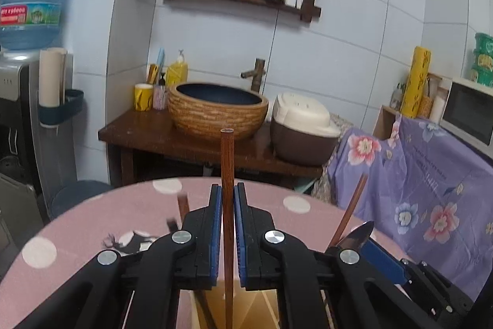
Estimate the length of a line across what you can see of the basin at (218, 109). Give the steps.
True size ≈ 34.4 cm
Opposite edges: (167, 103), (262, 122)
Size in pixels = sqrt((262 - 167)^2 + (122 - 103)^2) = 97 px
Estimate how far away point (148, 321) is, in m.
0.041
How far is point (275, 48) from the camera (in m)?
1.086
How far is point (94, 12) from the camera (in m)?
0.677
